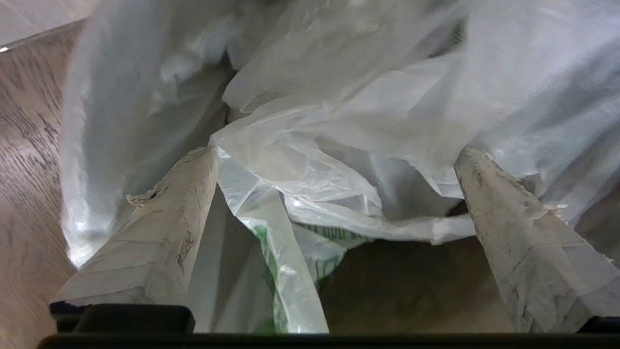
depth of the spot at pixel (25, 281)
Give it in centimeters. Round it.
Its depth is about 49 cm.

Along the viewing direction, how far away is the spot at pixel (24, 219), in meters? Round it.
0.44 m or so.

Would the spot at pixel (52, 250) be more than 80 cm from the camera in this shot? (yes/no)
no

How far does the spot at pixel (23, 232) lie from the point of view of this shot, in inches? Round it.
18 in, roughly.

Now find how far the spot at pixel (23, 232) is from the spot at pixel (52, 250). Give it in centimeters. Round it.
I'd say 4 cm.

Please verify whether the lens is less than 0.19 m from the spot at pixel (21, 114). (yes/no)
no

